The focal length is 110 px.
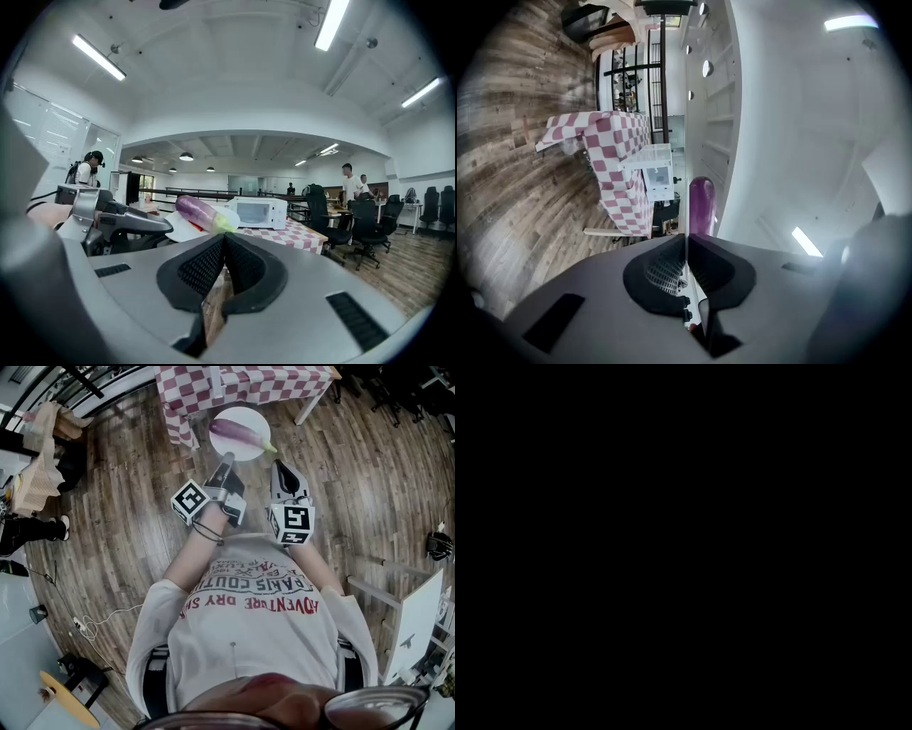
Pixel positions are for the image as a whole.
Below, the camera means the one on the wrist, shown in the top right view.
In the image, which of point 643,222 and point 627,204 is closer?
point 627,204

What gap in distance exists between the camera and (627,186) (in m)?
0.607

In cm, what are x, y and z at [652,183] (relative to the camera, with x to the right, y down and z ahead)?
(-28.6, 3.0, 94.7)

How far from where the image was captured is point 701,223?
0.138m

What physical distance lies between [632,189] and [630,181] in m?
0.058

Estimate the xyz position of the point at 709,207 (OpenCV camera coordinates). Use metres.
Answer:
(0.033, 0.036, 0.139)

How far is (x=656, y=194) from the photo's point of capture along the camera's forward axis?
3.061 feet

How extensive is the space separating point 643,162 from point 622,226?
0.648 m

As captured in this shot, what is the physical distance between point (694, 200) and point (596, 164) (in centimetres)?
65.5

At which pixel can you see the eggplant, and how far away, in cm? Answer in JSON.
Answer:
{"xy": [701, 207], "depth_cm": 13.8}

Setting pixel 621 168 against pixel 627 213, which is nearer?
pixel 621 168

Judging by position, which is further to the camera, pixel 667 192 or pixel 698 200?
pixel 667 192

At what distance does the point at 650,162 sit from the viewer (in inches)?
18.68

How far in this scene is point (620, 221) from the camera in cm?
74.5

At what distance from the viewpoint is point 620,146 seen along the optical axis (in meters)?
0.498

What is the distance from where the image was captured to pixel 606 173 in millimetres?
547

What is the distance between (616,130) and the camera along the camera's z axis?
1.491 ft

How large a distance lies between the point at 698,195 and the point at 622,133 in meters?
0.604
